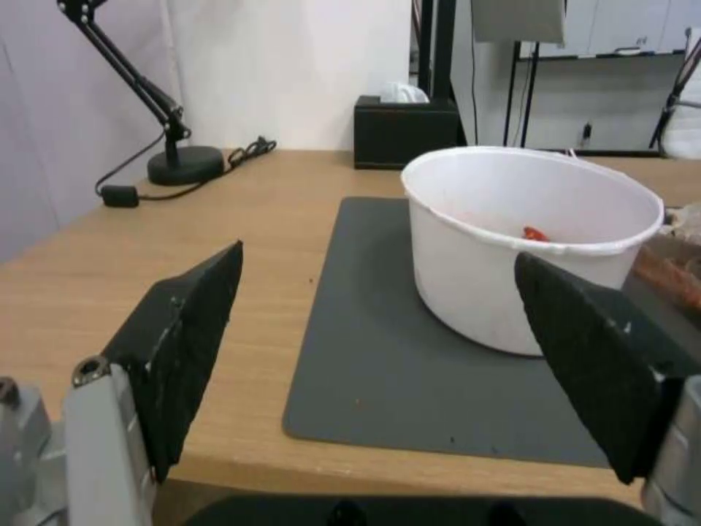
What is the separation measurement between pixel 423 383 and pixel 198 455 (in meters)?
0.174

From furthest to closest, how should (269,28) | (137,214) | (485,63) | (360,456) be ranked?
(485,63) > (269,28) > (137,214) > (360,456)

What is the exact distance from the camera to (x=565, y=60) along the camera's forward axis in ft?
8.381

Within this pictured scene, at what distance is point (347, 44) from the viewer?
0.762 m

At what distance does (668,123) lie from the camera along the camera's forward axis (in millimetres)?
2034

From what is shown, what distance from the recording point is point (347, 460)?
24.2cm

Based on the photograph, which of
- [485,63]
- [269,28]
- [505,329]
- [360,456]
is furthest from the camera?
[485,63]

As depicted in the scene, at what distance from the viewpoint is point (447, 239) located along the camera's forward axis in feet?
0.939

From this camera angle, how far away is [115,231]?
51.4 centimetres

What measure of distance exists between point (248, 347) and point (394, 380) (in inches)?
5.36

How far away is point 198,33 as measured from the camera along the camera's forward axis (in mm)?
793

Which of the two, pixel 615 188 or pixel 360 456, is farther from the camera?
pixel 615 188

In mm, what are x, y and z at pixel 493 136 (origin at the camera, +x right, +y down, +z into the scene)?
(1202, -782, 2949)

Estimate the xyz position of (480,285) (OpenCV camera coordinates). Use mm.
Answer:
(103, 14, 280)

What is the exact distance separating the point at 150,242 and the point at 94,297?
111 mm

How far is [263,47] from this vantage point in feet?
2.577

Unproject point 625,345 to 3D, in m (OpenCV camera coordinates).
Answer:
(0.063, 0.014, 0.080)

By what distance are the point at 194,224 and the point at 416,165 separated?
0.337 meters

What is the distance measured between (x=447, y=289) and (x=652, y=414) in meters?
0.233

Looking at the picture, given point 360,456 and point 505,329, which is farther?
point 505,329

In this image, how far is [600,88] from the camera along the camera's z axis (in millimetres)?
2760

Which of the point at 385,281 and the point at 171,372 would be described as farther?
the point at 385,281

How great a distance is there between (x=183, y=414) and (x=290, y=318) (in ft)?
0.889
